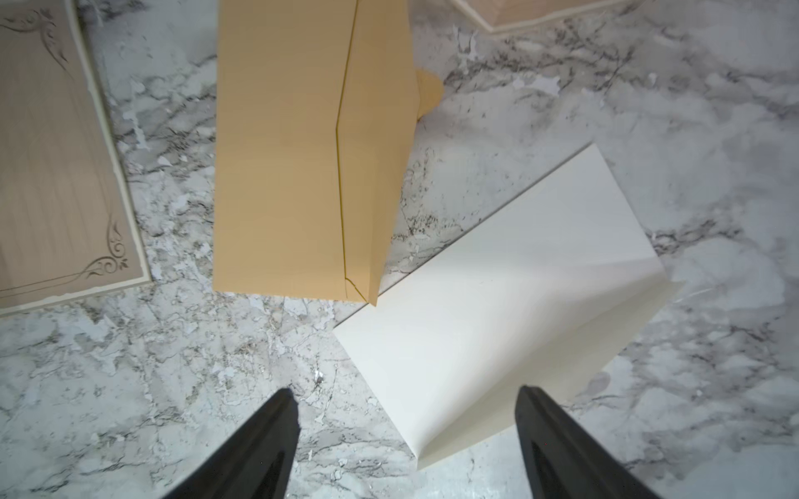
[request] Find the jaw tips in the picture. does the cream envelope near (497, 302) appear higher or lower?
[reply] The cream envelope near (497, 302) is higher in the picture.
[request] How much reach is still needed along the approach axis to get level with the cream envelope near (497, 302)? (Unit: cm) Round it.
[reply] About 10 cm, forward only.
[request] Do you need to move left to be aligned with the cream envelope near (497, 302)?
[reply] no
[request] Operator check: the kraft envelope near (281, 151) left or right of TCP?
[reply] Confirmed: left.
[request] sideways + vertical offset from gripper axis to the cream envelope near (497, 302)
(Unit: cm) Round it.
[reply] The gripper should go 7 cm to the right and 3 cm down.
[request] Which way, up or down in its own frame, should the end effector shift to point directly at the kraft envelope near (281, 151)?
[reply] To aim directly at the kraft envelope near (281, 151), the end effector must shift, in its own frame, up.
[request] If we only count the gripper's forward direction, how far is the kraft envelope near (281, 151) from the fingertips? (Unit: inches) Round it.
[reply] 5 in ahead.
